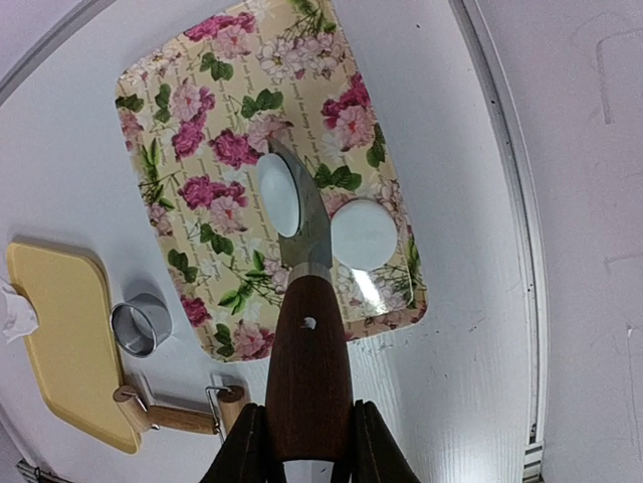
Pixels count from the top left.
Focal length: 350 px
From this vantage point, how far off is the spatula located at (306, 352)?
~9.6 centimetres
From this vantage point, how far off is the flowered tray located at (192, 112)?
~27.3 centimetres
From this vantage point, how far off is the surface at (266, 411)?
~8.6 centimetres
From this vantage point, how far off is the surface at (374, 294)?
~27.9 centimetres
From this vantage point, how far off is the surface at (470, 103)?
~23.4 centimetres
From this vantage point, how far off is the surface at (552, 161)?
~20.6 centimetres
